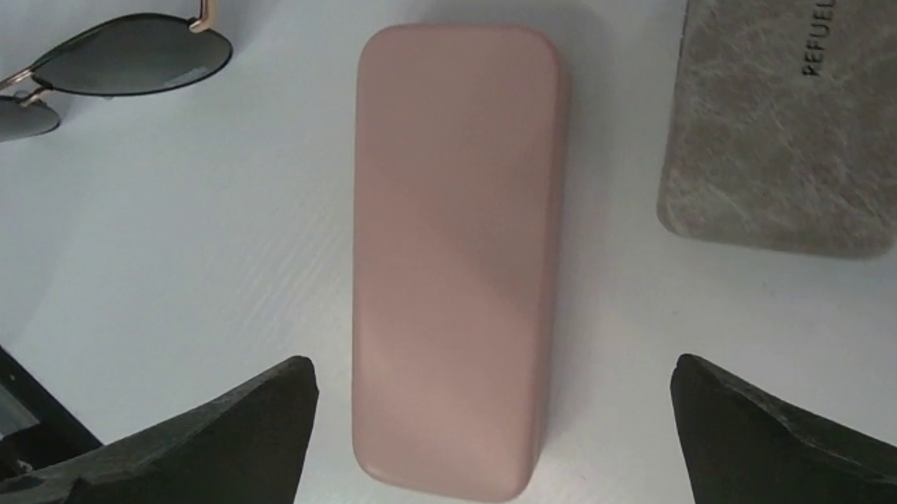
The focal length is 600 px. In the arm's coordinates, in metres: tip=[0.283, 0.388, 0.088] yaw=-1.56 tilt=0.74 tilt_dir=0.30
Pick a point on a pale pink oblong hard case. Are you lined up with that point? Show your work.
Pale pink oblong hard case: at (455, 258)
Where the gripper would land, going straight down: (531, 323)
Error right in the picture ≈ -0.026 m
Error up in the picture ≈ 0.021 m
Picture right, in the arm's axes = (cos(yaw), sin(yaw)) = (cos(-1.56), sin(-1.56)) = (0.011, -1.000)
Picture up, in the arm's axes = (-sin(yaw), cos(yaw)) = (1.000, 0.011)
Move = error right × picture right + error up × picture up = -0.026 × (0.011, -1.000) + 0.021 × (1.000, 0.011) = (0.021, 0.026) m
Goal = tip + move = (0.283, 0.388) + (0.021, 0.026) = (0.304, 0.414) m
Distance to move = √(0.021² + 0.026²) = 0.033 m
Lined up (within 0.02 m)? 0.033 ≥ 0.02, so no
